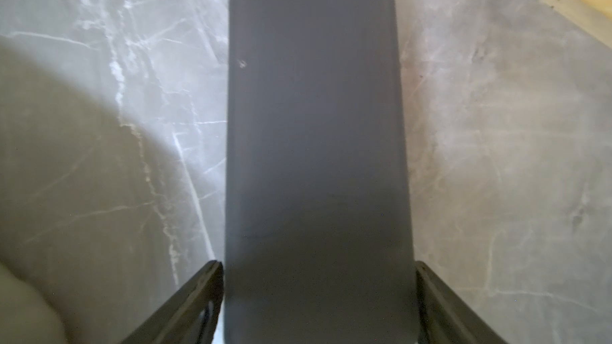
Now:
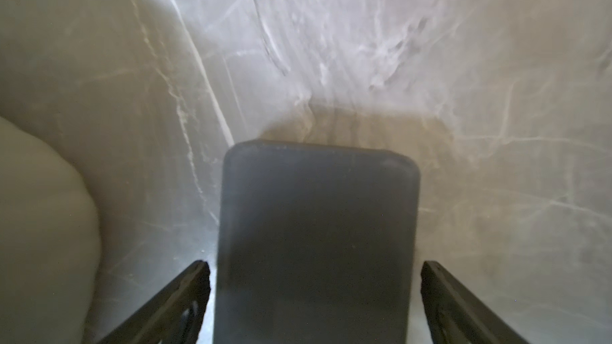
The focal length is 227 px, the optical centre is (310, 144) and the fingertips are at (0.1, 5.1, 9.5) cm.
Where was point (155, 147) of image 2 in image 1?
[143, 288]
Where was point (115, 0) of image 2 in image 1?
[123, 141]
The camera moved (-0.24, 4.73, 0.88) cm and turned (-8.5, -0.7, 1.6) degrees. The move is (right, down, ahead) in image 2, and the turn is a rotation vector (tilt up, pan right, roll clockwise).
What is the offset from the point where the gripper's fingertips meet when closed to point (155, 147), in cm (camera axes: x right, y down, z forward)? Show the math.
In image 1: (143, 288)
Lens distortion: small
Corrected for the turn = (143, 288) rotated by (8.5, 0.7, -1.6) degrees = (163, 248)
Shift in y = 248 − 147 = 101 px
Pixels from centre = 248 − 144 = 104 px
Depth = (focal length × move down − pixels from centre × move ahead) ÷ shift = (227 × 4.73 − 104 × 0.88) ÷ 101 = (1073.71 − 91.52) ÷ 101 = 982.19 ÷ 101 = 9.7 cm
Right of the camera = (x − centre x) × depth ÷ focal length = (155 − 310) × 9.7 ÷ 227 = -6.6 cm
Down from the camera = (y − centre y) × depth ÷ focal length = (147 − 144) × 9.7 ÷ 227 = 0.1 cm
From the fingertips = (right, down, depth) − fingertips = (-6.6, 0.1, 9.7) − (0.1, 5.1, 9.5) = (-6.7, -5.0, 0.2) cm
Is that point where the fingertips would close? no
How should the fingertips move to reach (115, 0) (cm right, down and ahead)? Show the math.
In image 1: (123, 141)
Lens distortion: small
Corrected for the turn = (123, 141) rotated by (8.5, 0.7, -1.6) degrees = (125, 112)
Shift in y = 112 − 0 = 112 px
Pixels from centre = 112 − 144 = -32 px
Depth = (focal length × move down − pixels from centre × move ahead) ÷ shift = (227 × 4.73 − (-32) × 0.88) ÷ 112 = (1073.71 − (-28.16)) ÷ 112 = 1101.87 ÷ 112 = 9.8 cm
Right of the camera ≈ -8.5 cm
Down from the camera ≈ -5.8 cm
From the fingertips = (right, down, depth) − fingertips = (-8.5, -5.8, 9.8) − (0.1, 5.1, 9.5) = (-8.6, -10.9, 0.3) cm
Is that point where the fingertips would close? no
